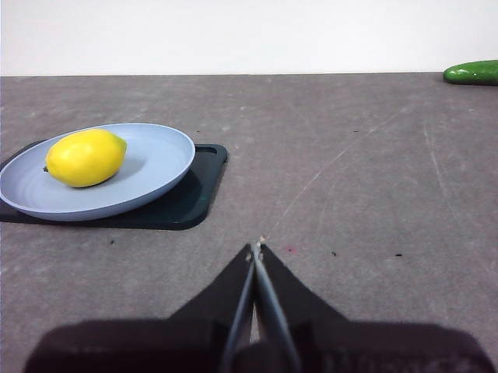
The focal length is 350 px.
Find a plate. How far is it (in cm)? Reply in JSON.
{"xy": [159, 151], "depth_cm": 43.3}
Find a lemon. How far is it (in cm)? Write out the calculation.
Position in the image: (85, 157)
Edge pixels: (79, 131), (94, 184)
Span in pixels = √((94 - 79)² + (184 - 131)²) = 55 px
Actual span ≈ 5.6 cm
Distance = focal length × actual span / span in pixels = 350 × 5.6 / 55 = 35.6 cm
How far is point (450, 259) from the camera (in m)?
0.290
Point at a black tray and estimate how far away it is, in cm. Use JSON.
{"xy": [182, 207], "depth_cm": 35.1}
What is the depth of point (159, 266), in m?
0.296
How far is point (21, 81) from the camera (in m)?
0.763
